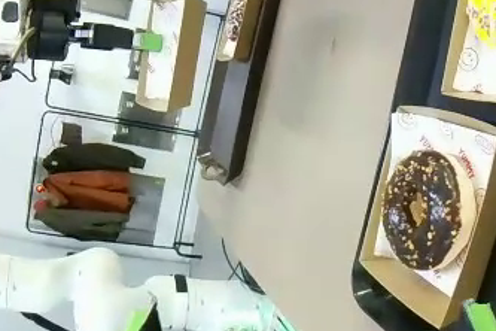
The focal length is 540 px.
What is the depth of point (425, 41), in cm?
46.3
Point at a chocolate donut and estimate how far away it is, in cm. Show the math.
Location: (426, 200)
Opposite edges: (428, 151), (428, 269)
Size in pixels = 269 - 151 = 118 px
Actual size ≈ 8.9 cm
Distance = focal length * actual size / size in pixels = 540 * 8.9 / 118 = 40.7 cm
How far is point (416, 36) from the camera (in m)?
0.464
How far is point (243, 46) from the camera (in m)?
0.965
